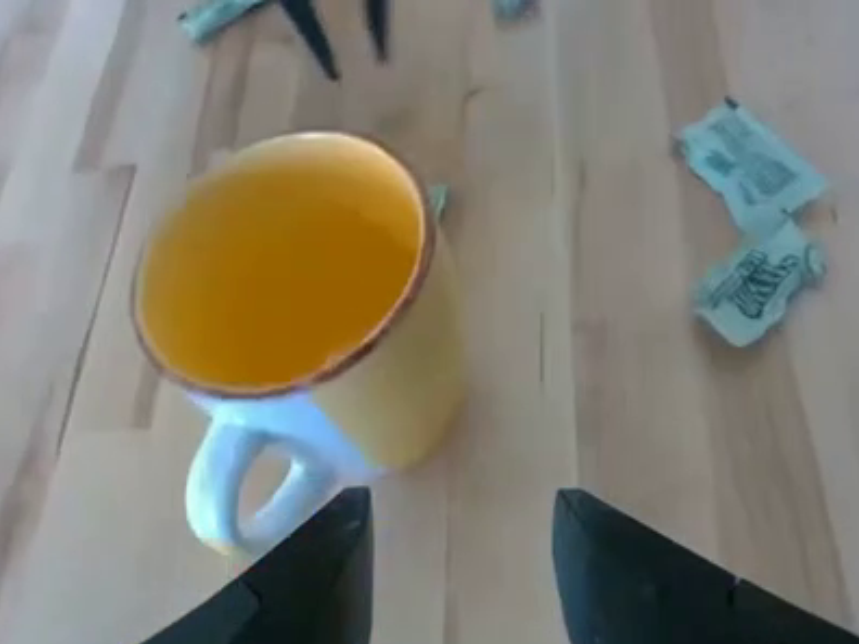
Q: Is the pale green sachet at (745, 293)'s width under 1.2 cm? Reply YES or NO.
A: NO.
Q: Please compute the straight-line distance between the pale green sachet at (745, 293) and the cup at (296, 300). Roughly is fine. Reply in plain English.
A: About 16 cm, straight-line.
